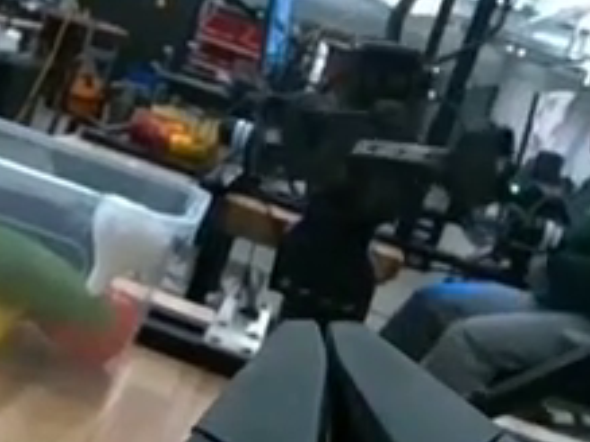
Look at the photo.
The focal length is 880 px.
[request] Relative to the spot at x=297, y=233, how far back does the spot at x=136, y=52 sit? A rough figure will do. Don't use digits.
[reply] Four thousand one hundred forty-eight millimetres.
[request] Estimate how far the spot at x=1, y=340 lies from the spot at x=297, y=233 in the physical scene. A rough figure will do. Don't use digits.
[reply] Two hundred sixty-two millimetres.
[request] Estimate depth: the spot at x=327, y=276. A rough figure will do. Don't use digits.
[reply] Seven hundred fifty-seven millimetres.
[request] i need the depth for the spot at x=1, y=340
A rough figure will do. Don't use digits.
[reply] Six hundred thirty-six millimetres.
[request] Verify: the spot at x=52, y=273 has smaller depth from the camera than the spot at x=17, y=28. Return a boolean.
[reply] True
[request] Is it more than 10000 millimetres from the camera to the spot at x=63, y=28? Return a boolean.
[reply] False
